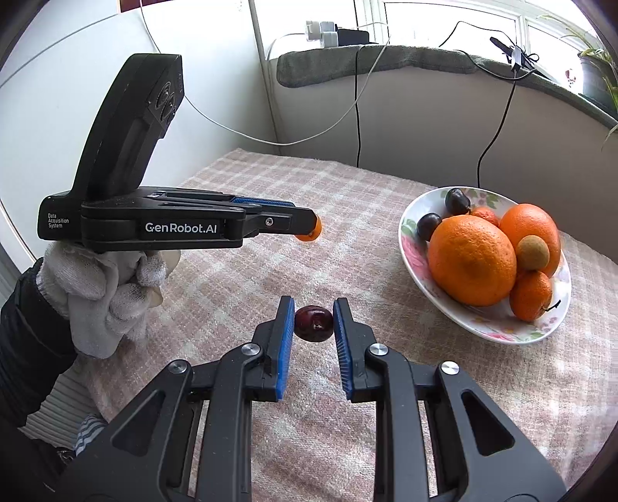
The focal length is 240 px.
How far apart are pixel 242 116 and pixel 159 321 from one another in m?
0.470

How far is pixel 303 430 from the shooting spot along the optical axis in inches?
4.42

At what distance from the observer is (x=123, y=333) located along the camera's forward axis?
0.119 m

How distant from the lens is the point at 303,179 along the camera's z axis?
12.96 inches

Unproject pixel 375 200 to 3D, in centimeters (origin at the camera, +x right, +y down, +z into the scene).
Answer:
(7.8, -5.2, 27.5)

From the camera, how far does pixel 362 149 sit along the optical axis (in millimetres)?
443

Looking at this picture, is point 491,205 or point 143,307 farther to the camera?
point 491,205

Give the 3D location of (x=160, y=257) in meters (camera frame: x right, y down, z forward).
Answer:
(-0.098, 0.009, 0.132)

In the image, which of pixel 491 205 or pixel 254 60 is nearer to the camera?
pixel 491 205

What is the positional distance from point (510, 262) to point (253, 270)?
21.0cm

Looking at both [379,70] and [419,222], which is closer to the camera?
[419,222]

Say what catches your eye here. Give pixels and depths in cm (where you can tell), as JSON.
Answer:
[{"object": "white floral plate", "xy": [483, 323], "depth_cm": 12.1}, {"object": "dark red cherry-like fruit", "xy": [314, 323], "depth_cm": 11.4}, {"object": "brown longan-like fruit", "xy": [532, 253]}]

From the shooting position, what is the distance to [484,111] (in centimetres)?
25.9

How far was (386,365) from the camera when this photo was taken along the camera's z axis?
0.069 meters

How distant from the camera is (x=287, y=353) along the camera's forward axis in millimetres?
84

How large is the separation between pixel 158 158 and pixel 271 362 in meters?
0.441

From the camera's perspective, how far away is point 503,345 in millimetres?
123

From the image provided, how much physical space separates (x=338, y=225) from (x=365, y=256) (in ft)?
0.172
